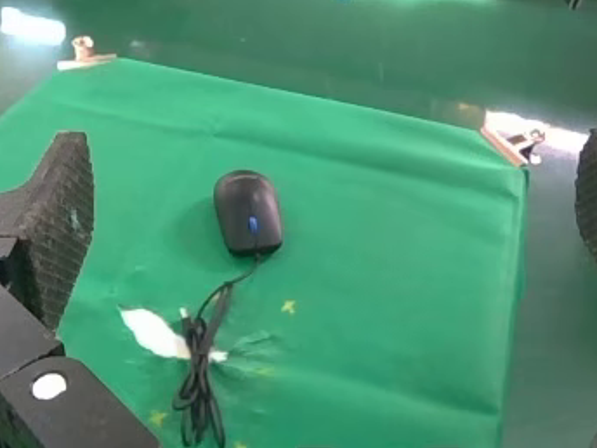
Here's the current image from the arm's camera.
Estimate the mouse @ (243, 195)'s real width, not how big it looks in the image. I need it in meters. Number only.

0.060

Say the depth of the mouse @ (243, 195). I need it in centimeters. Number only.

75.5

